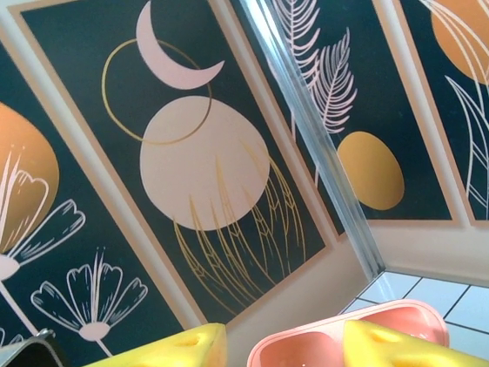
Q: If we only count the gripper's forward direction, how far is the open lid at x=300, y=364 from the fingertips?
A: 0.7cm
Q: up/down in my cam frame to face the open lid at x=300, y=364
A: down
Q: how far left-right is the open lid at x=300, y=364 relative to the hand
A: 0.5cm to the right
